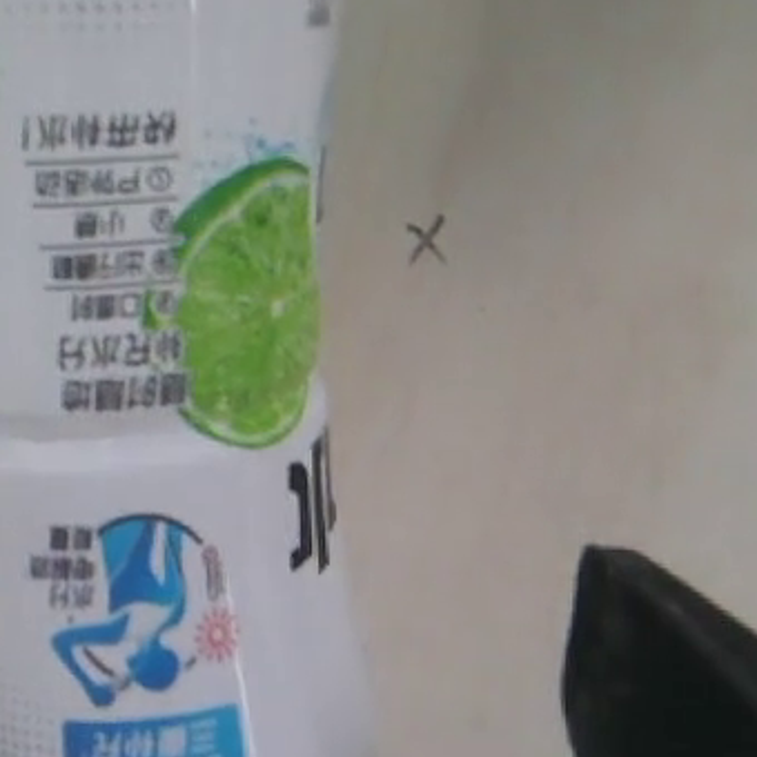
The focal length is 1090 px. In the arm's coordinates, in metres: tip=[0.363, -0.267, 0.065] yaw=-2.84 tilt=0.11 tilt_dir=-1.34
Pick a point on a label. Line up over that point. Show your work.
Label: at (156, 702)
Where the gripper would land: (229, 542)
Offset right in the image ≈ -0.010 m
Offset up in the image ≈ -0.019 m
Image right, in the arm's axes = (cos(yaw), sin(yaw)) = (cos(-2.84), sin(-2.84)) = (-0.955, -0.297)
Image up, in the arm's axes = (-sin(yaw), cos(yaw)) = (0.297, -0.955)
Move = offset right · image right + offset up · image up = -0.010 · (-0.955, -0.297) + (-0.019) · (0.297, -0.955) = (0.004, 0.021) m
Goal = tip + move = (0.363, -0.267) + (0.004, 0.021) = (0.367, -0.246) m
Distance to move = √(0.004² + 0.021²) = 0.021 m
Lined up to begin with (within 0.02 m)? 0.021 ≥ 0.02, so no
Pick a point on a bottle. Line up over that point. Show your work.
Bottle: at (81, 34)
Where the gripper would land: (229, 542)
Offset right in the image ≈ -0.017 m
Offset up in the image ≈ 0.063 m
Image right, in the arm's axes = (cos(yaw), sin(yaw)) = (cos(-2.84), sin(-2.84)) = (-0.955, -0.297)
Image up, in the arm's axes = (-sin(yaw), cos(yaw)) = (0.297, -0.955)
Move = offset right · image right + offset up · image up = -0.017 · (-0.955, -0.297) + 0.063 · (0.297, -0.955) = (0.035, -0.055) m
Goal = tip + move = (0.363, -0.267) + (0.035, -0.055) = (0.398, -0.322) m
Distance to move = √(0.035² + (-0.055)²) = 0.065 m
Lined up to begin with (within 0.02 m)? 0.065 ≥ 0.02, so no
